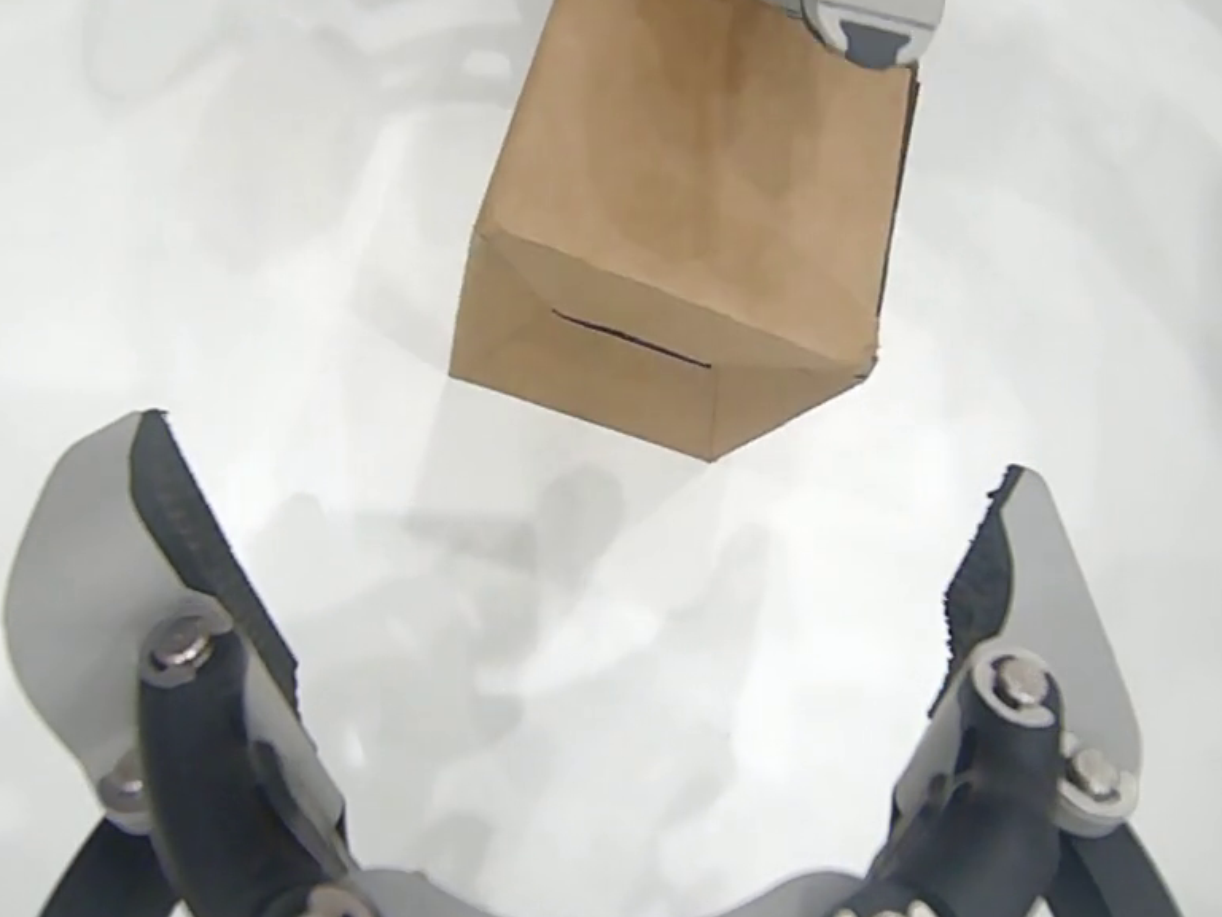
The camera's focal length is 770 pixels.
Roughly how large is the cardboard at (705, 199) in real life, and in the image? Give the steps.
True size ≈ 10.5 cm
Edge pixels: (628, 434), (769, 6)
Size in pixels = sqrt((769 - 628)^2 + (434 - 6)^2) = 451 px
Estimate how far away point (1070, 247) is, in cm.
28.7
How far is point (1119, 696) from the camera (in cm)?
8.5
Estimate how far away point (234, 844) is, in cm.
6.3
